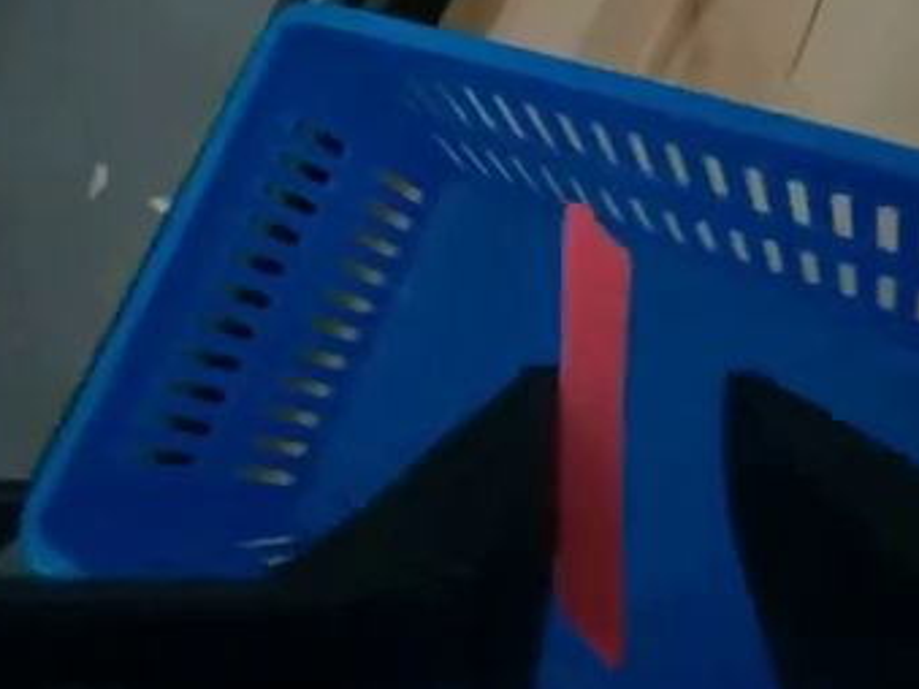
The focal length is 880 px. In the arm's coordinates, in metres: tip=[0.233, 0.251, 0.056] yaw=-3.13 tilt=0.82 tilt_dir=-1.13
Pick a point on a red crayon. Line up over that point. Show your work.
Red crayon: pixel (592, 351)
Where the gripper would land: (658, 418)
Offset right in the picture: about -0.004 m
Offset up in the picture: about 0.006 m
Picture right, in the arm's axes = (cos(yaw), sin(yaw)) = (cos(-3.13), sin(-3.13)) = (-1.000, -0.012)
Picture up, in the arm's axes = (-sin(yaw), cos(yaw)) = (0.012, -1.000)
Move = offset right * picture right + offset up * picture up = -0.004 * (-1.000, -0.012) + 0.006 * (0.012, -1.000) = (0.004, -0.006) m
Target = tip + move = (0.233, 0.251) + (0.004, -0.006) = (0.237, 0.245) m
Length of the move = sqrt(0.004^2 + (-0.006)^2) = 0.007 m
Lined up to begin with (within 0.02 m)? 0.007 < 0.02, so yes
